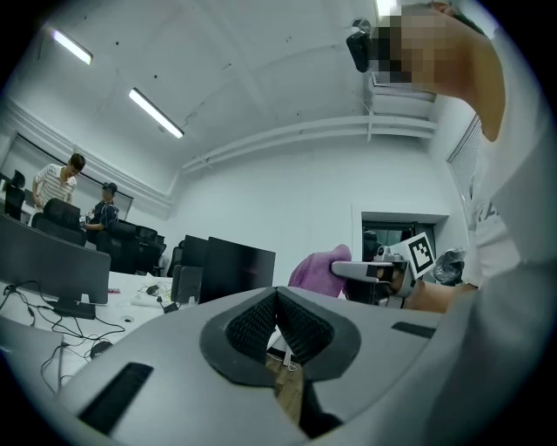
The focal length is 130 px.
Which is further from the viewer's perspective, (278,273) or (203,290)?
(278,273)

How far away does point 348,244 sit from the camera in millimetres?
1290

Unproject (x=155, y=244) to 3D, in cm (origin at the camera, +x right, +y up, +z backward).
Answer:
(-154.6, -27.9, -133.2)

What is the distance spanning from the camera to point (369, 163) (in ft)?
4.766

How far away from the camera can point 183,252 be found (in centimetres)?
80.6

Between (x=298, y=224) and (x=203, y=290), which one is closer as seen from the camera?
(x=203, y=290)

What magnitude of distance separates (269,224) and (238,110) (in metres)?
2.121

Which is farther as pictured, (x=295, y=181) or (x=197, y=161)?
(x=197, y=161)

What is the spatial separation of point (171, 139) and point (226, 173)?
1.736m

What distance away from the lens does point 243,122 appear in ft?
7.008

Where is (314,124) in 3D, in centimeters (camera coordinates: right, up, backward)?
(50.2, 127.5, -143.2)

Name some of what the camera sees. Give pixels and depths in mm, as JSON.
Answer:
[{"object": "monitor", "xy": [236, 271], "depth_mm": 734}]

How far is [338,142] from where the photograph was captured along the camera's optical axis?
1743 mm

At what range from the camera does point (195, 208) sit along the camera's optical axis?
8.816 ft

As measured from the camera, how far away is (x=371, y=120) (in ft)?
3.730

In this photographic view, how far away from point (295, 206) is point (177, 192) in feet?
10.802

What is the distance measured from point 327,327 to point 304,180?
6.135ft

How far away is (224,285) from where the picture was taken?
656mm
